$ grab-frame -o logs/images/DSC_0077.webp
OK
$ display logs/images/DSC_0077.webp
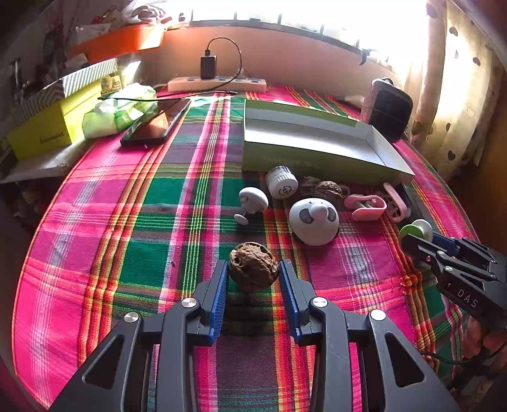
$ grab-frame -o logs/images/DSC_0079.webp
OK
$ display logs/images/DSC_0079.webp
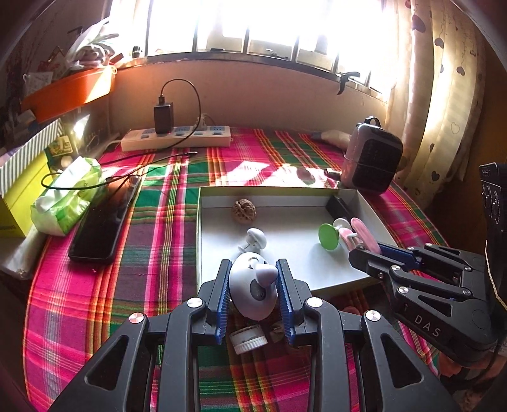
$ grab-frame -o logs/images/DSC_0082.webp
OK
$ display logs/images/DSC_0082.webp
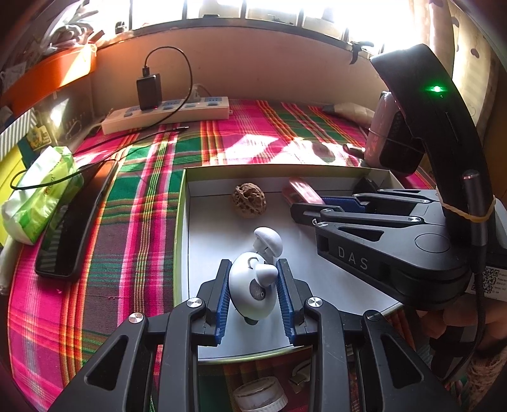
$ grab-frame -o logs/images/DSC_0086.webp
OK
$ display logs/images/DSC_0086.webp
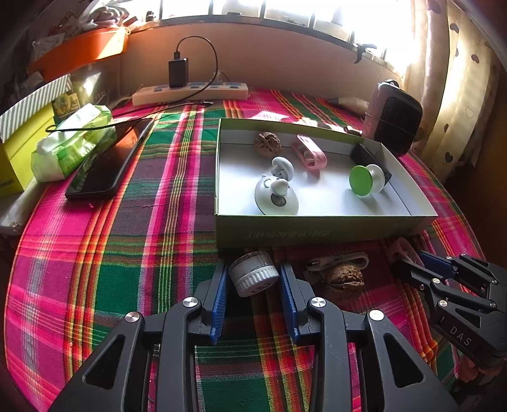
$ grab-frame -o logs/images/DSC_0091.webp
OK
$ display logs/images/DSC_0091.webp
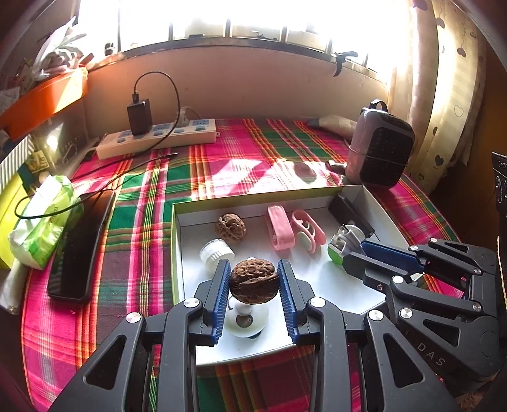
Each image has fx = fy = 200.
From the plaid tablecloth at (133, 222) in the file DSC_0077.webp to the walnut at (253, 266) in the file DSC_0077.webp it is 114mm.
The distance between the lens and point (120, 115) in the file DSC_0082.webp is 274mm.
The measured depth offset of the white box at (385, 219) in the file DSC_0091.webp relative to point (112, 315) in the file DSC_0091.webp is 75mm.
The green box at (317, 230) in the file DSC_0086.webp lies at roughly 130mm from the camera.
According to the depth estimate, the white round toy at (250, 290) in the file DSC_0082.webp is 97mm from the camera.
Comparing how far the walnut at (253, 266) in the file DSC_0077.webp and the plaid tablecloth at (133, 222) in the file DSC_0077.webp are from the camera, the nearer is the walnut.
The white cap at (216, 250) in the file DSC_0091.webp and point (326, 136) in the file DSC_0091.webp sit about 415mm from each other.
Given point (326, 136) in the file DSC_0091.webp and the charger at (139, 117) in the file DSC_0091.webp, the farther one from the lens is point (326, 136) in the file DSC_0091.webp.
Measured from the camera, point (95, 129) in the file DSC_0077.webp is 218mm away.
